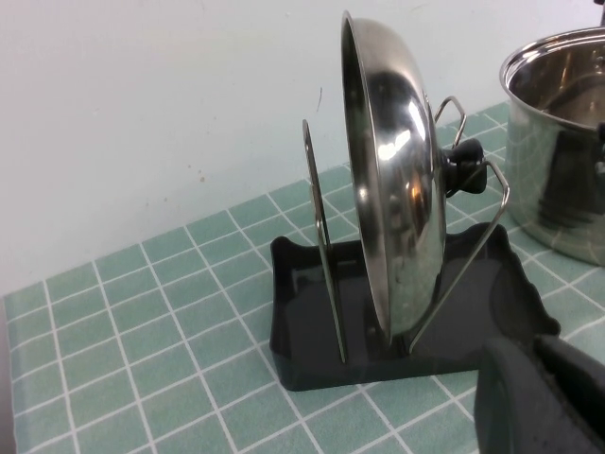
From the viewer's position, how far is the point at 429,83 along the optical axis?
2.126 ft

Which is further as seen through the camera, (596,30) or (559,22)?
(559,22)

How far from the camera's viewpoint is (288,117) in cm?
58.0

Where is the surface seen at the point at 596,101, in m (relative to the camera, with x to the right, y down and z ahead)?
(0.288, -0.129, 0.556)

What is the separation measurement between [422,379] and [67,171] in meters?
0.341

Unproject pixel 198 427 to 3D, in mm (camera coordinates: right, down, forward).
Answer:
(-68, 131, 389)

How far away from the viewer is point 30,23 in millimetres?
430

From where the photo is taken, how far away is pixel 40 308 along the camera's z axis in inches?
20.08

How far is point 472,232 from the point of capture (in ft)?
1.668

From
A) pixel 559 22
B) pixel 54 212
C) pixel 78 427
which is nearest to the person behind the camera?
pixel 78 427

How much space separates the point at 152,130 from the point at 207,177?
2.97 inches

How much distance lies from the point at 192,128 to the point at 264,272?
152 mm

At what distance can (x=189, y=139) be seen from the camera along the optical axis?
0.539 m

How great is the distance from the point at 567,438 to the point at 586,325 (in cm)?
40.6

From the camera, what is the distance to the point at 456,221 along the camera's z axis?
546 mm

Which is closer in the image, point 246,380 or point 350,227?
point 246,380

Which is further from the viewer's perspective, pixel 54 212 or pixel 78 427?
pixel 54 212

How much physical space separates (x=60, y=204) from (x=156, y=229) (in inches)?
3.70

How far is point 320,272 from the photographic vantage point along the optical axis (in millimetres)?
509

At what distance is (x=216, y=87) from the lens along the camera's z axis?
52.5cm

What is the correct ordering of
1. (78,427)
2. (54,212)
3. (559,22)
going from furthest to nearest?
(559,22)
(54,212)
(78,427)

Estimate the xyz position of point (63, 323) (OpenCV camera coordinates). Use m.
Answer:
(-0.200, 0.076, 0.490)

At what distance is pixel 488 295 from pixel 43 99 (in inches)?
15.37
